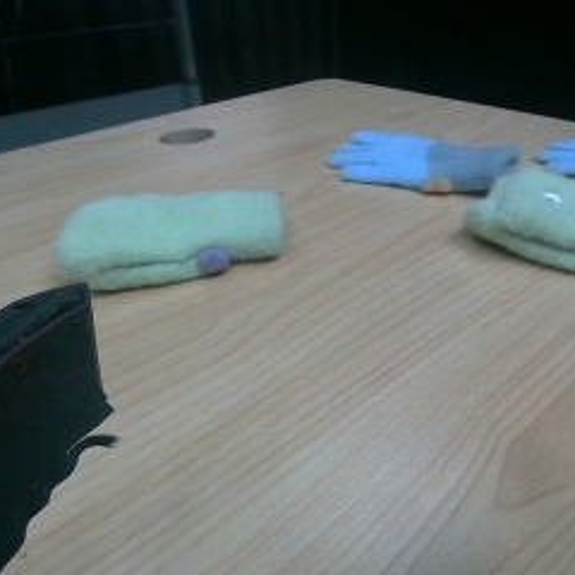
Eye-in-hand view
[request] Actual length of the green mitten at pixel (140, 240), please. Give it in centimetres.
[reply] 11 centimetres
